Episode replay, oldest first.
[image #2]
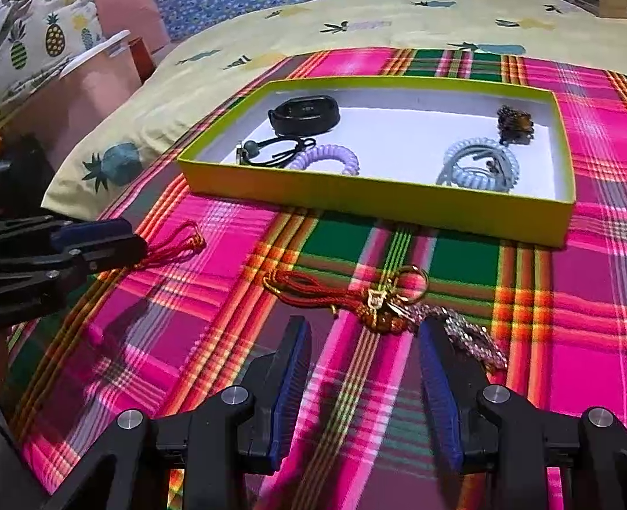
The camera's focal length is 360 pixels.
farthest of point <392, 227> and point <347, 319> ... Point <392, 227>.
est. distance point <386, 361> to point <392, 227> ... 8.6 cm.
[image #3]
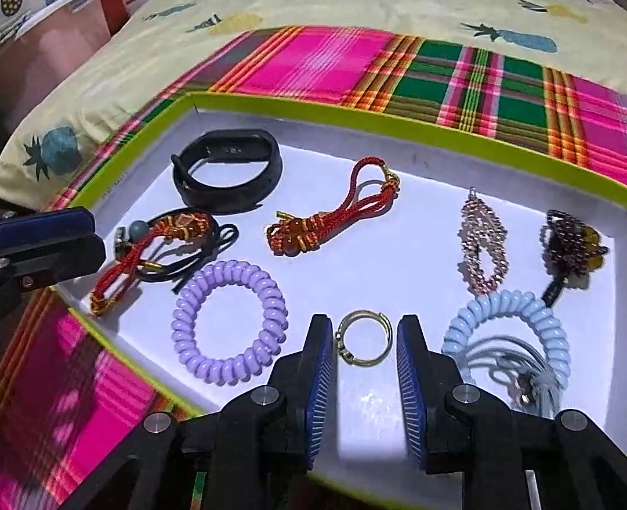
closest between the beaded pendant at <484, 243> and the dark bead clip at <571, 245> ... The dark bead clip.
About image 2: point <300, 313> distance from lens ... 18.4 cm.
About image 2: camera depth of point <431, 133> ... 26.4 cm.
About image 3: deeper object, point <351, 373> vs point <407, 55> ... Point <407, 55>.
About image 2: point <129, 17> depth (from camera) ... 114.9 cm.
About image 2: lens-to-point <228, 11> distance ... 122.7 cm.
